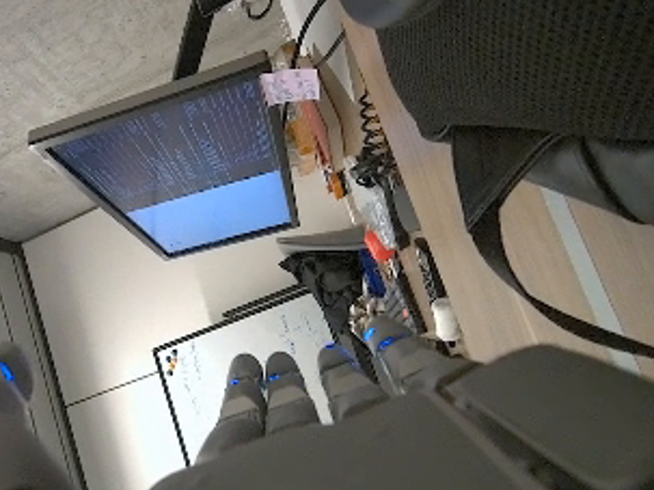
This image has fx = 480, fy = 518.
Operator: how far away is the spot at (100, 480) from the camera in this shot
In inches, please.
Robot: approximately 82.4 inches
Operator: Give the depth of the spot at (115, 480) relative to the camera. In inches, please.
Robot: approximately 82.5 inches
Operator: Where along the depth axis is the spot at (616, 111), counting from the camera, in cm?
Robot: approximately 16.1 centimeters
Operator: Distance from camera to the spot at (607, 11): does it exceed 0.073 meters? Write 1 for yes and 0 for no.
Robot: 1
